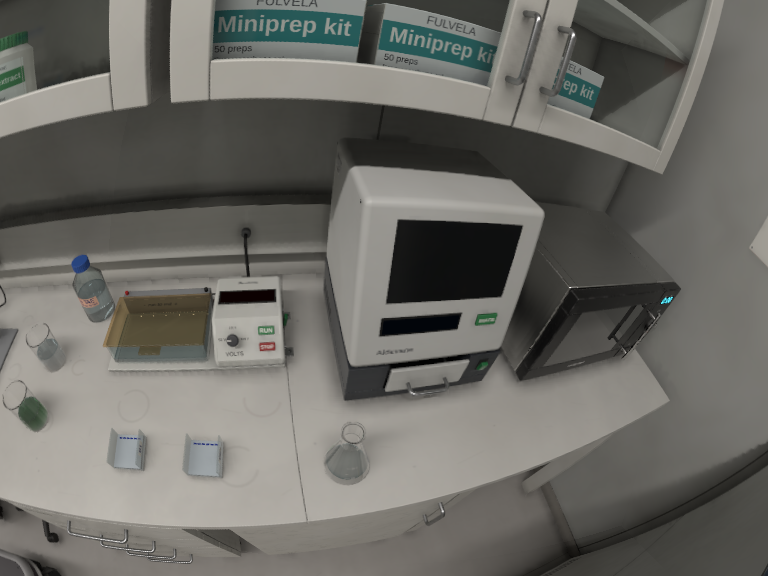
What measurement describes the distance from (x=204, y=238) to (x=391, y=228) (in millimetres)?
515

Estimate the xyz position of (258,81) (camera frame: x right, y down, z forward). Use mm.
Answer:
(-145, -238, 339)

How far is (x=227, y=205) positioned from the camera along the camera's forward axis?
2.364 ft

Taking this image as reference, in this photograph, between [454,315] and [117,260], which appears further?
[117,260]

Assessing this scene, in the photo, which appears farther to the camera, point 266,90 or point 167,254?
point 167,254

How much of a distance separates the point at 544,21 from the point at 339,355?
26.91 inches

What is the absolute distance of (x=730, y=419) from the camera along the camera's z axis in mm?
609

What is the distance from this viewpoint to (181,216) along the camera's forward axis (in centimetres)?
70.0

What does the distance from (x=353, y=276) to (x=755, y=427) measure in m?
1.150

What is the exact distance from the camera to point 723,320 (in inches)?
26.36

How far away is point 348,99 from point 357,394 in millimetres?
524

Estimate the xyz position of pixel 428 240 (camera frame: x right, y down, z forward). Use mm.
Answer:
(65, -70, 509)

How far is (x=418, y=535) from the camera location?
1.213m

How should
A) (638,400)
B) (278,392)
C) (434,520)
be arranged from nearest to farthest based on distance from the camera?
(278,392) → (434,520) → (638,400)

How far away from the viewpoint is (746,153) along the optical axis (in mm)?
539

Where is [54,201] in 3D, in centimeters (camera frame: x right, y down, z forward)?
(-84.3, -22.1, 59.9)

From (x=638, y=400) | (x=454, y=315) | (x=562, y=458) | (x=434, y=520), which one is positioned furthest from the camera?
(x=562, y=458)

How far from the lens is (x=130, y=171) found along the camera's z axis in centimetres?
63.8

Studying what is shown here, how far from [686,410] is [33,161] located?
195.7cm

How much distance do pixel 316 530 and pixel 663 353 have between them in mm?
1143

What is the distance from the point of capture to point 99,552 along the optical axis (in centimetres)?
80.8

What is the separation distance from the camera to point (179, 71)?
0.985 ft

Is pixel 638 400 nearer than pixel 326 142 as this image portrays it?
No
